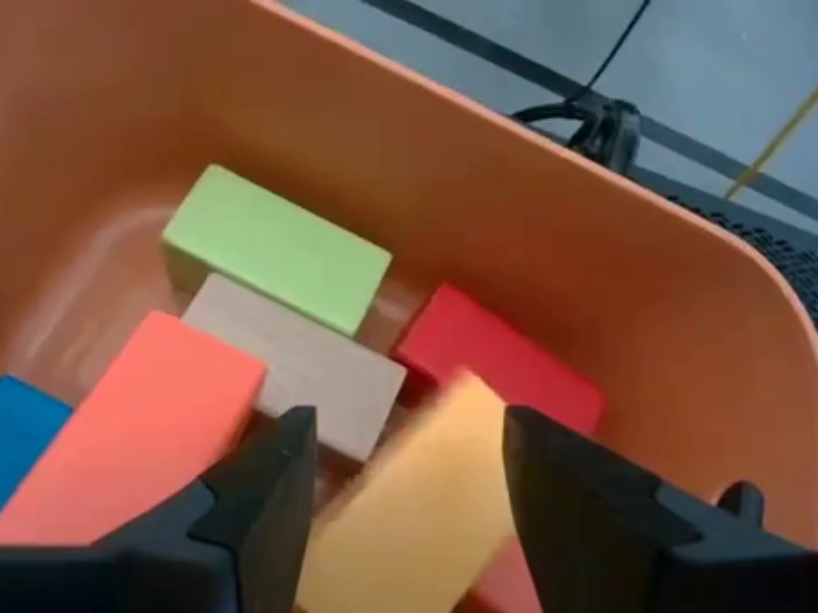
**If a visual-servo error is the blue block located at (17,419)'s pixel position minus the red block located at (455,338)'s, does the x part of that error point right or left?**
left

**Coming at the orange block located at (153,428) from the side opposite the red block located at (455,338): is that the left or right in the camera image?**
left

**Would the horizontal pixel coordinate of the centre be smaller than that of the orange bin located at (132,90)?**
no

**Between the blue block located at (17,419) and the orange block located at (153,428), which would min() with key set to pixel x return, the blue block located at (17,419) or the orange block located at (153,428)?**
the blue block

